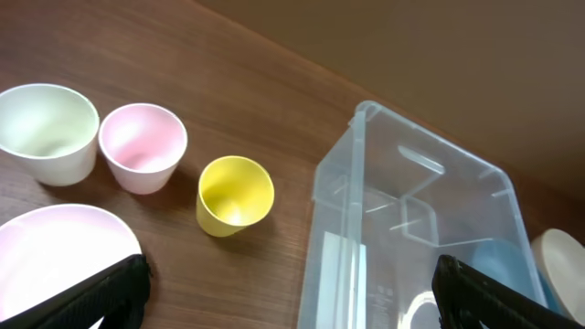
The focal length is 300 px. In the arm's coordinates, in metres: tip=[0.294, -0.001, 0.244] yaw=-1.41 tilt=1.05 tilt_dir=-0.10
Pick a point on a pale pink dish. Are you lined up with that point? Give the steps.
Pale pink dish: pixel (64, 240)
Where the gripper would land if lowered straight down: (184, 315)
Offset right in the image ≈ -0.121 m
Offset up in the image ≈ 0.058 m
Image right, in the arm's axes = (cos(yaw), sin(yaw)) = (cos(-1.41), sin(-1.41)) = (0.160, -0.987)
Image up, in the arm's axes = (-sin(yaw), cos(yaw)) = (0.987, 0.160)
Move = offset right × image right + offset up × image up = -0.121 × (0.160, -0.987) + 0.058 × (0.987, 0.160) = (0.038, 0.129) m
Goal = tip + move = (0.294, -0.001) + (0.038, 0.129) = (0.332, 0.128) m
Length of the move = √(0.038² + 0.129²) = 0.134 m
Lined up (within 0.02 m)? 0.134 ≥ 0.02, so no
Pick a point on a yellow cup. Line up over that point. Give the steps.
Yellow cup: pixel (236, 187)
Where the gripper would land if lowered straight down: (184, 315)
Offset right in the image ≈ 0.030 m
Offset up in the image ≈ 0.138 m
Image right, in the arm's axes = (cos(yaw), sin(yaw)) = (cos(-1.41), sin(-1.41)) = (0.160, -0.987)
Image up, in the arm's axes = (-sin(yaw), cos(yaw)) = (0.987, 0.160)
Move = offset right × image right + offset up × image up = 0.030 × (0.160, -0.987) + 0.138 × (0.987, 0.160) = (0.141, -0.008) m
Goal = tip + move = (0.294, -0.001) + (0.141, -0.008) = (0.435, -0.009) m
Length of the move = √(0.141² + (-0.008)²) = 0.141 m
Lined up before moving (within 0.02 m)? 0.141 ≥ 0.02, so no
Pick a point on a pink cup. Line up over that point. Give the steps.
Pink cup: pixel (143, 132)
Where the gripper would land if lowered straight down: (184, 315)
Offset right in the image ≈ -0.082 m
Offset up in the image ≈ 0.174 m
Image right, in the arm's axes = (cos(yaw), sin(yaw)) = (cos(-1.41), sin(-1.41)) = (0.160, -0.987)
Image up, in the arm's axes = (-sin(yaw), cos(yaw)) = (0.987, 0.160)
Move = offset right × image right + offset up × image up = -0.082 × (0.160, -0.987) + 0.174 × (0.987, 0.160) = (0.159, 0.109) m
Goal = tip + move = (0.294, -0.001) + (0.159, 0.109) = (0.453, 0.108) m
Length of the move = √(0.159² + 0.109²) = 0.193 m
Lined up before moving (within 0.02 m)? 0.193 ≥ 0.02, so no
